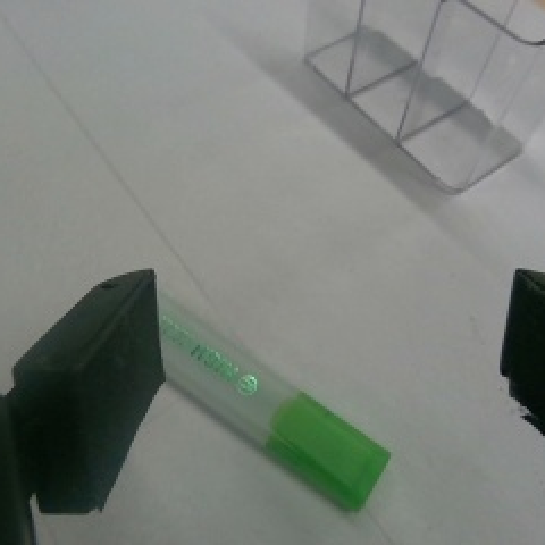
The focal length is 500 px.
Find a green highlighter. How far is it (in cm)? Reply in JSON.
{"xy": [309, 439], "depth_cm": 17.4}
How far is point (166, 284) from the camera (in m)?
0.218
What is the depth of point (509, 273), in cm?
22.7
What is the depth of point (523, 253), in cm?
23.3
